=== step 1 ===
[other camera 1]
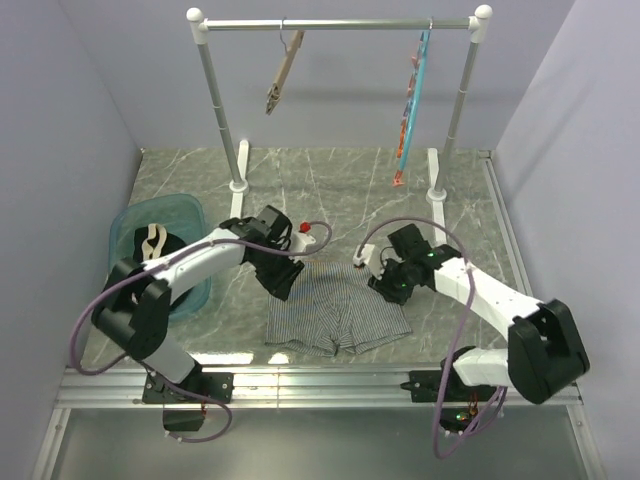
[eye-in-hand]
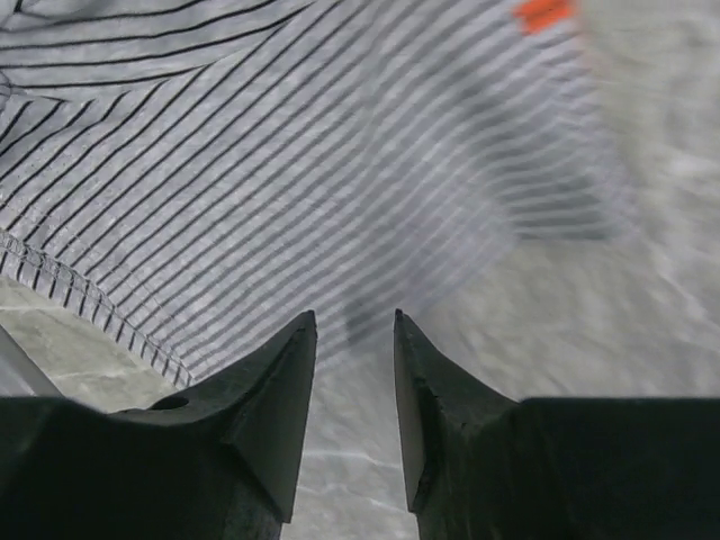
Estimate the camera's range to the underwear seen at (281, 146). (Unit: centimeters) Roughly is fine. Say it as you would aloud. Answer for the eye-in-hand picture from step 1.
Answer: seventeen centimetres
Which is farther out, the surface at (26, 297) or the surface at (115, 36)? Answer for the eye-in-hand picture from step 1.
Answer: the surface at (26, 297)
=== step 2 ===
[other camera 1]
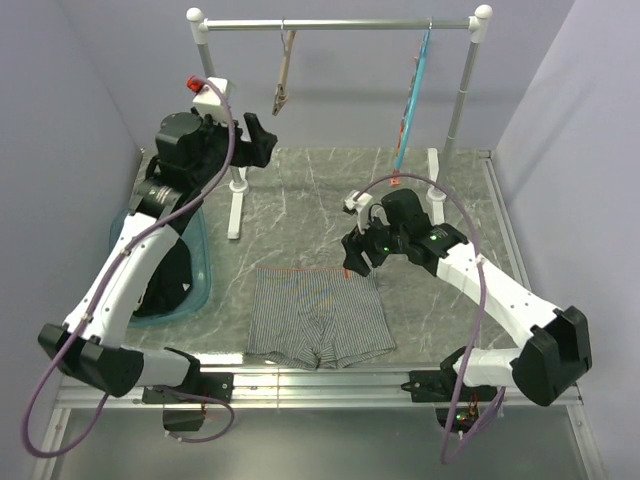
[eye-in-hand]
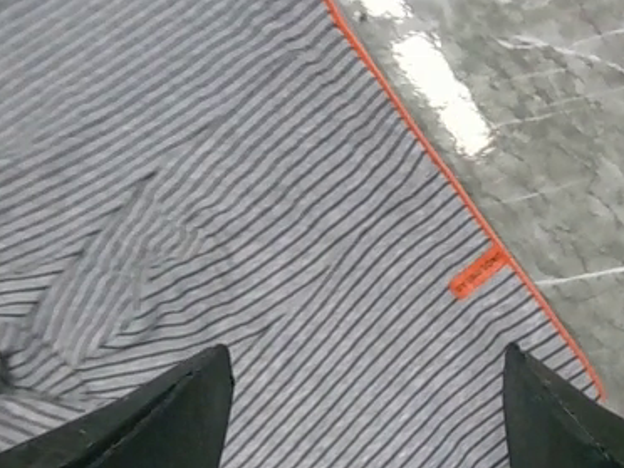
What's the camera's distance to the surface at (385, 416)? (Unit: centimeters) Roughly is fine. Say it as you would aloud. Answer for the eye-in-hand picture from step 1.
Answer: twenty-two centimetres
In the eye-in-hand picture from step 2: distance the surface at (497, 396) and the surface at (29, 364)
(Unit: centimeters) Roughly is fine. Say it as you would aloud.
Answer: twenty-three centimetres
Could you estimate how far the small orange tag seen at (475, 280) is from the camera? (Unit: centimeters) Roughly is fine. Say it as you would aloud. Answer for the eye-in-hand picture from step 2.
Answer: thirty centimetres
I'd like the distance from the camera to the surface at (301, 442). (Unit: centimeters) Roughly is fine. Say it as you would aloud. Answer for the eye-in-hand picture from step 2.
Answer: thirty-one centimetres
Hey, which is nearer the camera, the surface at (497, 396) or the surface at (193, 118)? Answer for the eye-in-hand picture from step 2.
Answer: the surface at (497, 396)
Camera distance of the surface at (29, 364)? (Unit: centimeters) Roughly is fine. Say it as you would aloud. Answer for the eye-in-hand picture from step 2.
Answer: thirty-four centimetres
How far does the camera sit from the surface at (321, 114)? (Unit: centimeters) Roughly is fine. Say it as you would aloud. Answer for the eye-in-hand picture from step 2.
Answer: thirty-two centimetres
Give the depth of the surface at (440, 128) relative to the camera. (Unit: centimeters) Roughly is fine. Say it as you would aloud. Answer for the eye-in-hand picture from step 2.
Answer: thirty centimetres
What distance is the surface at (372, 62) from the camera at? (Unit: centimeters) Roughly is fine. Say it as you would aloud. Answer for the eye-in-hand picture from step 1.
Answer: sixteen centimetres
